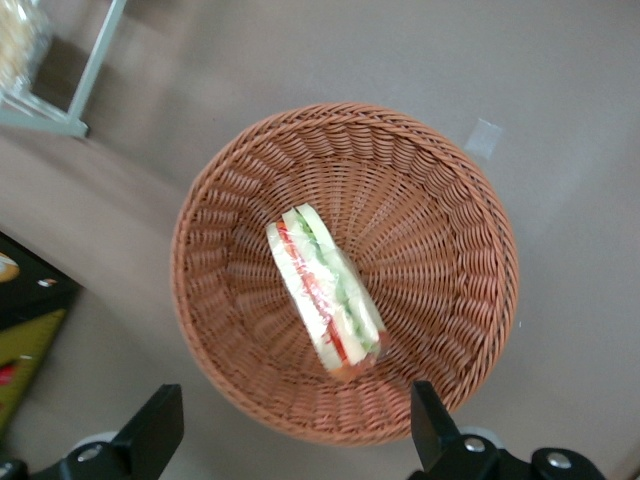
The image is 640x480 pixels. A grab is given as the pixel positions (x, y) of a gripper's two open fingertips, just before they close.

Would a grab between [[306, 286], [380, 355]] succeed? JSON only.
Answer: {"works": false, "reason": "slips"}

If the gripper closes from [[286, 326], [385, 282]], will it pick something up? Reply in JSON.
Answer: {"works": true}

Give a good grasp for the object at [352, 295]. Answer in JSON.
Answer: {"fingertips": [[297, 321], [363, 271]]}

